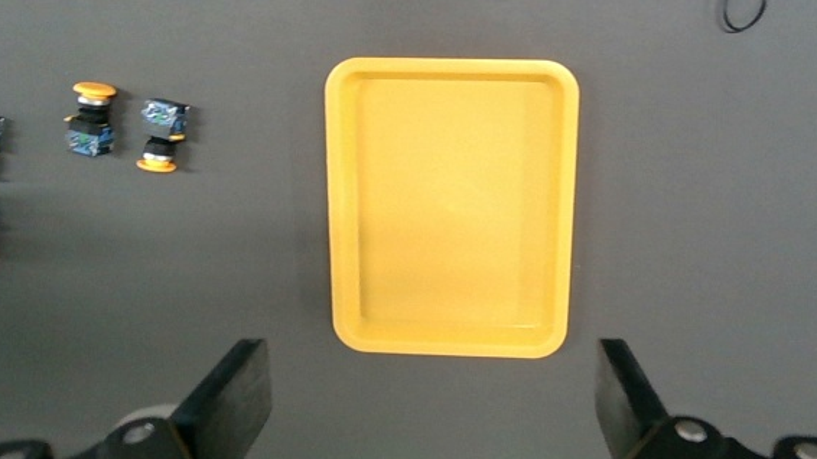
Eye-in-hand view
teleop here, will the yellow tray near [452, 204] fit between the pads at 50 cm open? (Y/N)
Y.
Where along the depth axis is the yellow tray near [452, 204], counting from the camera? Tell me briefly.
Roughly 63.5 cm from the viewpoint.
